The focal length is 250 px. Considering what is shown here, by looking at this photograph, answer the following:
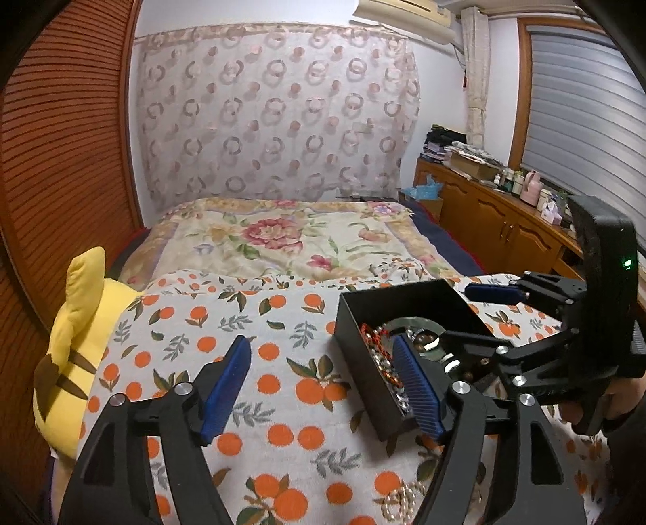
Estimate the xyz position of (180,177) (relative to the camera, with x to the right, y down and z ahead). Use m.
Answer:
(-1.147, -0.782, 1.655)

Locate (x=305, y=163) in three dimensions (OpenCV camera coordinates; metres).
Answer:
(-0.135, -0.898, 1.858)

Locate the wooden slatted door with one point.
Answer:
[61,141]

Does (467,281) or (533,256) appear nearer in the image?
(467,281)

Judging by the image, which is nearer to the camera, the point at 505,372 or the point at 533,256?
the point at 505,372

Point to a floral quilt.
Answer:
[283, 238]

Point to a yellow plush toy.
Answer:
(77, 343)

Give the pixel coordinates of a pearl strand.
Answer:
(404,501)

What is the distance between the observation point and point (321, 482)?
0.135 metres

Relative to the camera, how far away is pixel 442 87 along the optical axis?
62.05 inches

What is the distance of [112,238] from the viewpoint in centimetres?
70.9

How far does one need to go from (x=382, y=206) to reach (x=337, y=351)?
4.200ft

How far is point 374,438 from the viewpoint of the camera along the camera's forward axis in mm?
167

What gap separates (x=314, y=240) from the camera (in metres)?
1.013

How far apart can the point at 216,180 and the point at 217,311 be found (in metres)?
1.838

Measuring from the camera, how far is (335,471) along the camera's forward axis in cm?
14.4

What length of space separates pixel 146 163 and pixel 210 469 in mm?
2177

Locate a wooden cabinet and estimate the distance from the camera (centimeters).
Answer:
[497, 226], 127.3 centimeters

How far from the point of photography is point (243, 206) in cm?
122.1

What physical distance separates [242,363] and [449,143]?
2.207m

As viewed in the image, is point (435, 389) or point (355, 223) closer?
point (435, 389)

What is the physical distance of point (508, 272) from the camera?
1.222m
